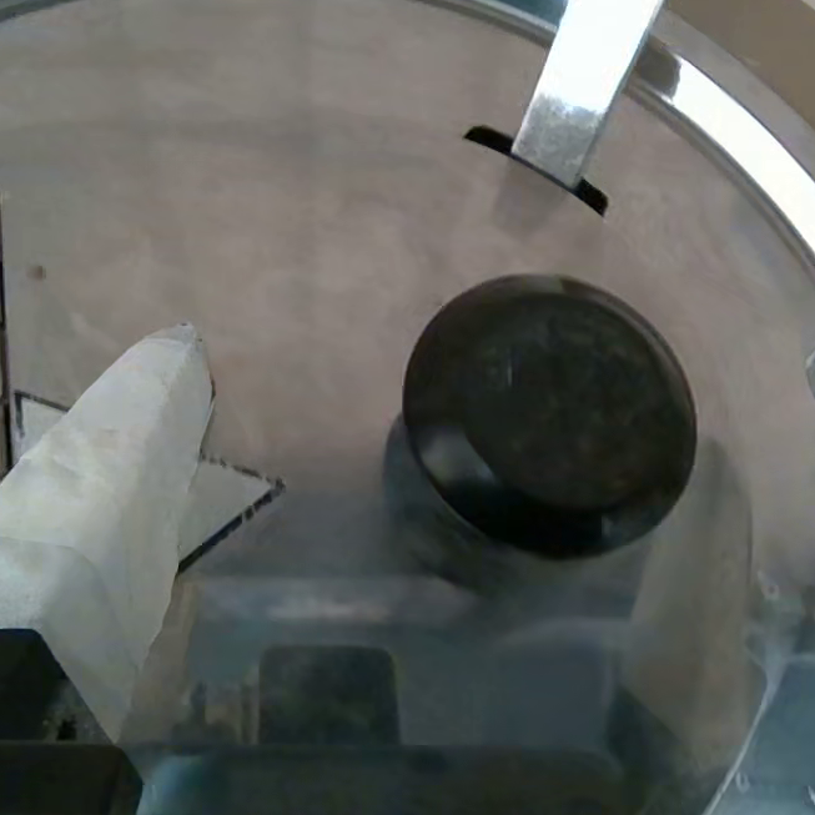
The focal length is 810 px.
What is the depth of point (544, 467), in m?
0.113
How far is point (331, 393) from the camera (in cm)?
13.9
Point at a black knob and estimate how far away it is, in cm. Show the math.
Location: (549, 418)
Edges: (469, 523), (630, 308)
Apparent size = √((630 - 469)² + (523 - 308)²) = 269 px
Actual size ≈ 4.2 cm
Distance = focal length · actual size / apparent size = 810 · 4.2 / 269 = 12.6 cm
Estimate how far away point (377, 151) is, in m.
0.161
